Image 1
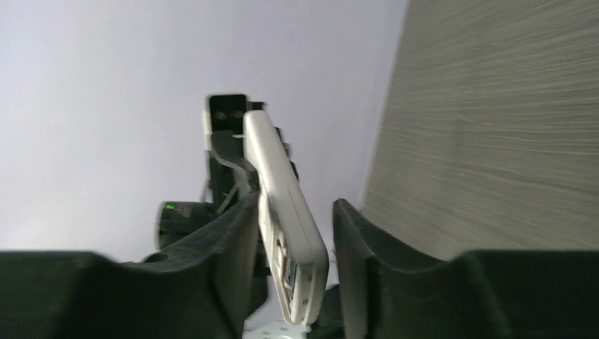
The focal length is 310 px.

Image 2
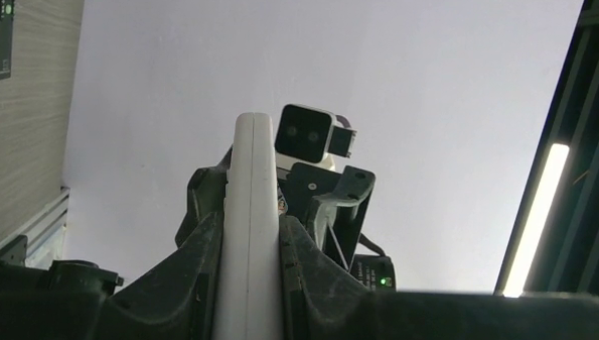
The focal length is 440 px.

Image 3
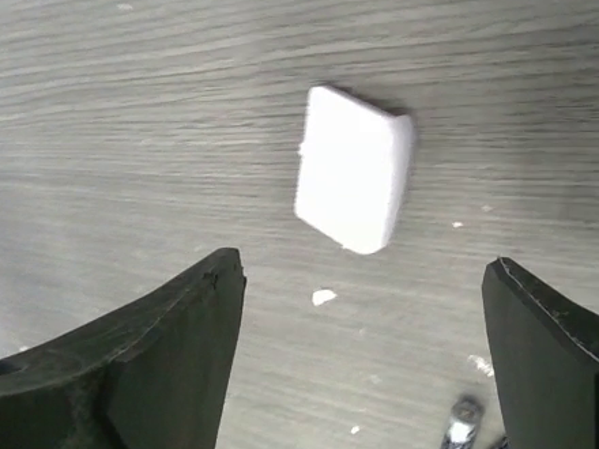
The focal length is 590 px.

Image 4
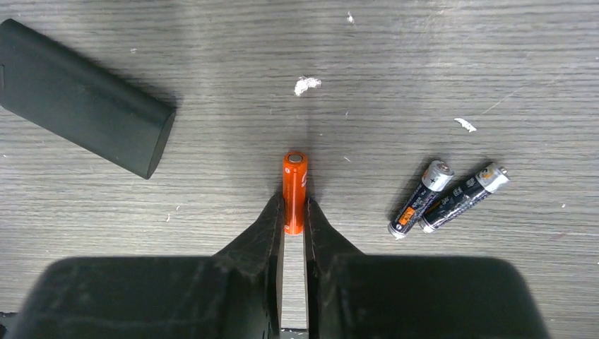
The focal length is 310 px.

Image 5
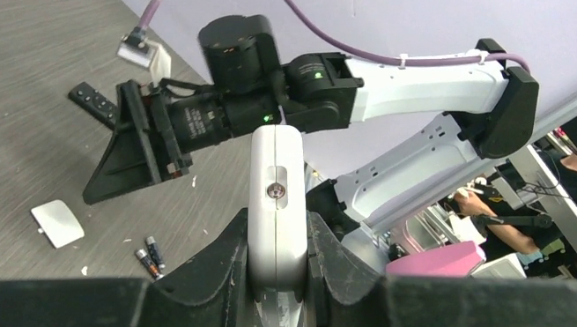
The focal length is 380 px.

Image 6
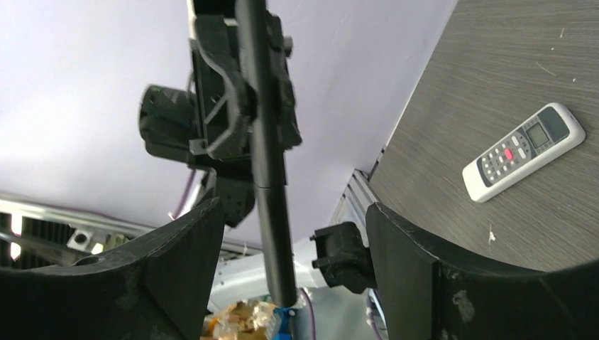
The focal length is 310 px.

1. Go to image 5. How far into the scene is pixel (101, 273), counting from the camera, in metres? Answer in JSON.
{"estimate_m": 0.397}
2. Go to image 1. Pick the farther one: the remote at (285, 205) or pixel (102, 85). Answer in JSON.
{"estimate": "pixel (102, 85)"}
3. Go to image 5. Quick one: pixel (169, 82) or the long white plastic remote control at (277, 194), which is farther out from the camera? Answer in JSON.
{"estimate": "pixel (169, 82)"}
